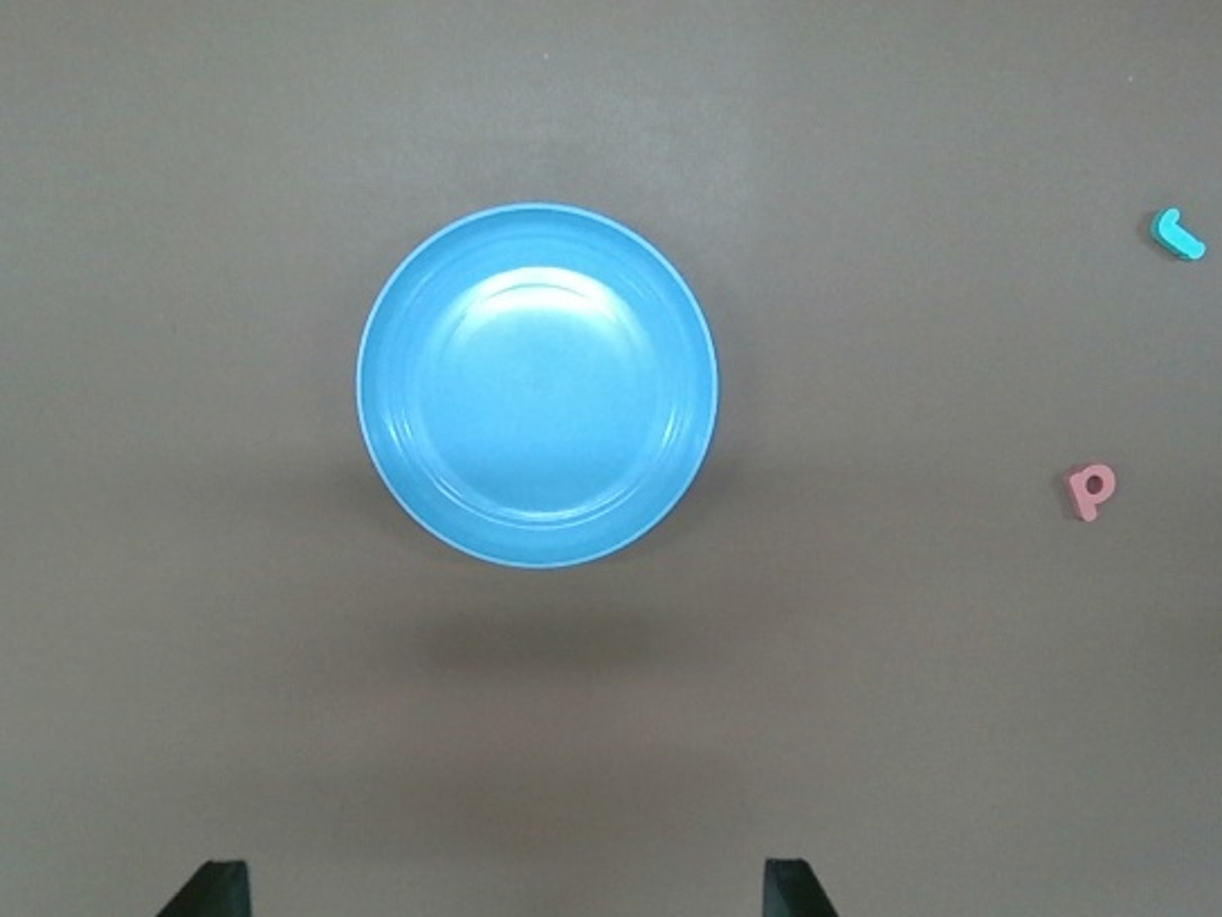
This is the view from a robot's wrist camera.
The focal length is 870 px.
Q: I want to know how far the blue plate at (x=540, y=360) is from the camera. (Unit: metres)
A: 0.491
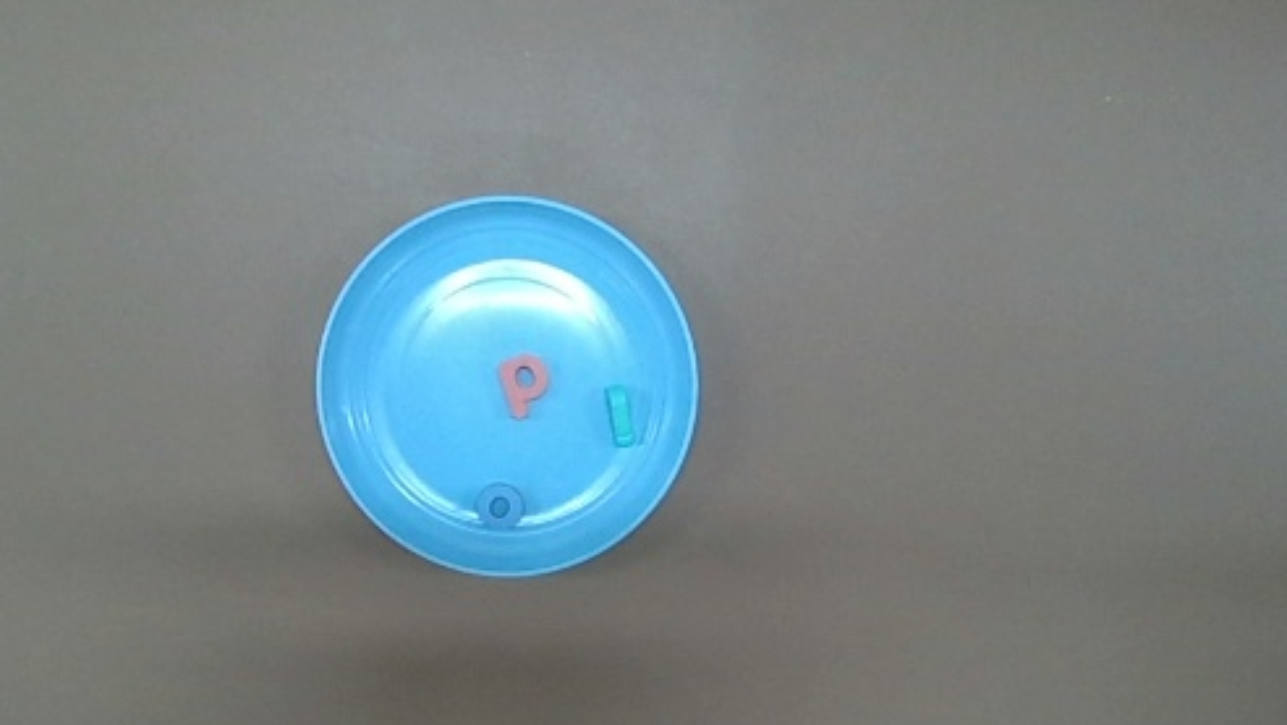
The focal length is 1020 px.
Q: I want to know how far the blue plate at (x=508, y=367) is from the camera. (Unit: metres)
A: 0.545
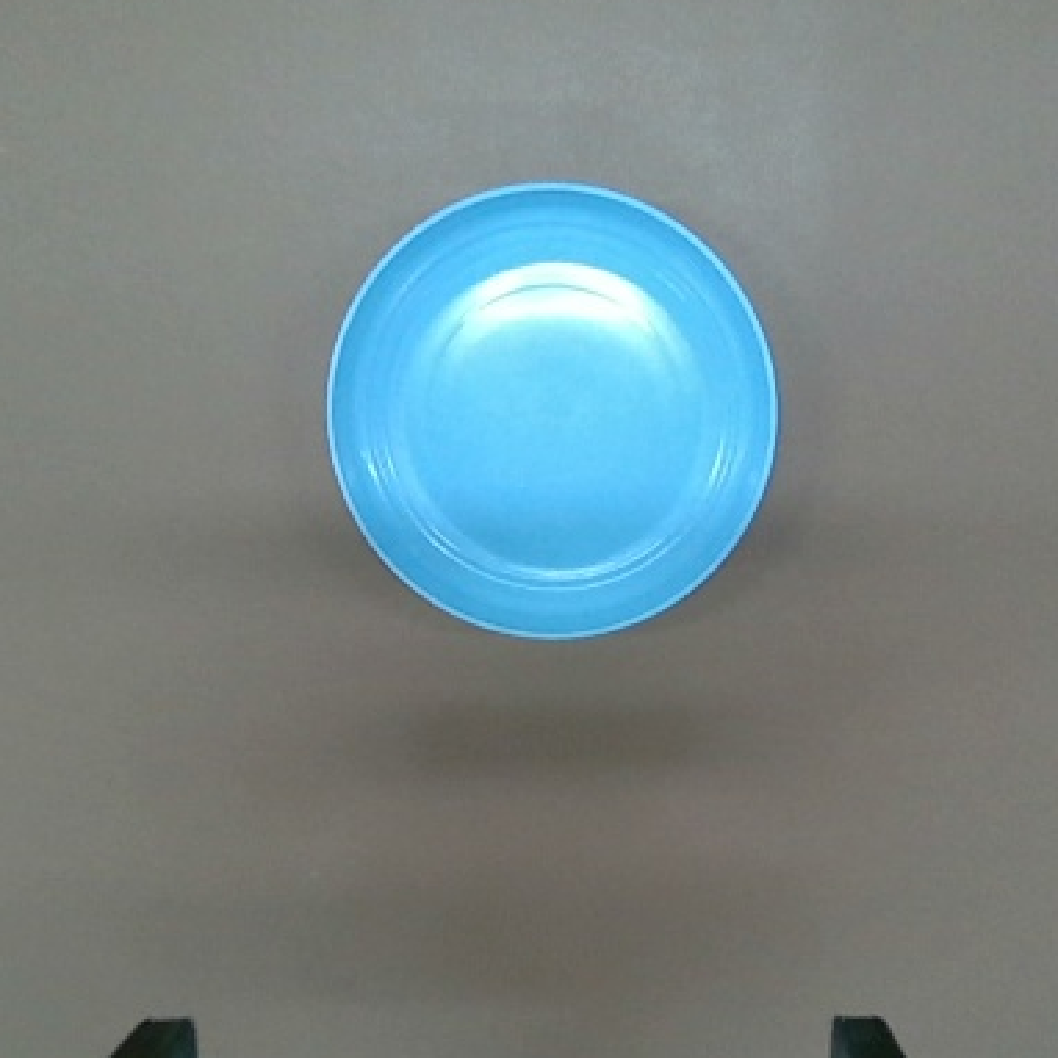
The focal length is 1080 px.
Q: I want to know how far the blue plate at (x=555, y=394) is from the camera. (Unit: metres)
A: 0.487
